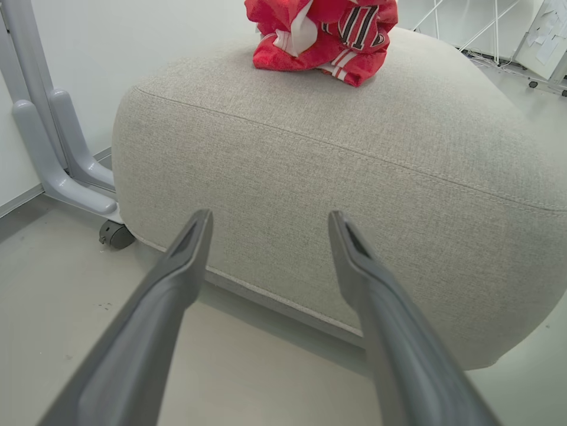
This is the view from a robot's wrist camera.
the point at x=538, y=157 further from lens than the point at x=117, y=217
Reply YES or NO. NO
I'd like the distance from the camera to the striped garment at x=323, y=35. Answer in millimeters. Roughly is fine. Tell me briefly. 317 mm, roughly.
How far away does the point at x=335, y=180 sit from the point where this was shot? Answer in millimeters. Roughly is fine. Tell me briefly. It's about 272 mm away.
Let me know the depth of the point at x=51, y=345. Answer in millimeters. Roughly is fine. Tell me briefly. The point at x=51, y=345 sits about 365 mm away.
Work out how far the point at x=32, y=252 is from the camera's viewpoint. Answer in millimeters. Roughly is fine. Tell me briefly. It's 464 mm away.
In this picture, how far from the camera is the point at x=82, y=222? Answer in millimeters. Roughly is fine. Tell me briefly. About 534 mm from the camera.
How far is the striped garment at x=323, y=35 away from the point at x=117, y=217? Answer in millimeters. Roughly is fine. Tell me briefly. Looks like 429 mm.
For this image, determine the depth of the point at x=1, y=312. Answer in millimeters. Roughly is fine. Tell me briefly. Roughly 379 mm.
